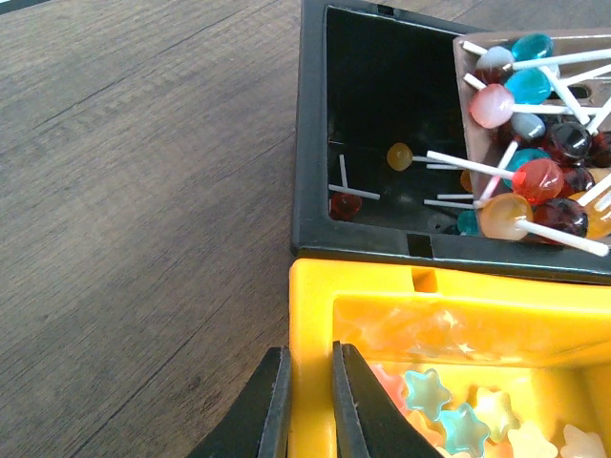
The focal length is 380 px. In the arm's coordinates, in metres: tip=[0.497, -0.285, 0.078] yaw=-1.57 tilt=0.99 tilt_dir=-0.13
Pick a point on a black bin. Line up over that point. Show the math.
Black bin: at (378, 88)
Spot straight below the gripper: (311, 368)
Gap right in the picture ≈ 0.039 m
Gap up in the picture ≈ 0.140 m
Picture right, in the arm's axes = (cos(yaw), sin(yaw)) = (cos(-1.57), sin(-1.57)) = (0.001, -1.000)
Picture up, in the arm's axes = (-sin(yaw), cos(yaw)) = (1.000, 0.001)
Move = gap right × picture right + gap up × picture up = 0.039 × (0.001, -1.000) + 0.140 × (1.000, 0.001) = (0.140, -0.039) m
Target = tip + move = (0.497, -0.285) + (0.140, -0.039) = (0.637, -0.324) m
Distance to move = √(0.140² + (-0.039)²) = 0.145 m
Lined up before the move (within 0.02 m)? 0.145 ≥ 0.02, so no
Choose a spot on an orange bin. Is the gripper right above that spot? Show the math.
Orange bin: at (527, 339)
Spot straight below the gripper: (311, 368)
Gap right in the picture ≈ 0.084 m
Gap up in the picture ≈ 0.016 m
Picture right, in the arm's axes = (cos(yaw), sin(yaw)) = (cos(-1.57), sin(-1.57)) = (0.001, -1.000)
Picture up, in the arm's axes = (-sin(yaw), cos(yaw)) = (1.000, 0.001)
Move = gap right × picture right + gap up × picture up = 0.084 × (0.001, -1.000) + 0.016 × (1.000, 0.001) = (0.016, -0.084) m
Target = tip + move = (0.497, -0.285) + (0.016, -0.084) = (0.513, -0.369) m
Distance to move = √(0.016² + (-0.084)²) = 0.086 m
Lined up (within 0.02 m)? 0.086 ≥ 0.02, so no
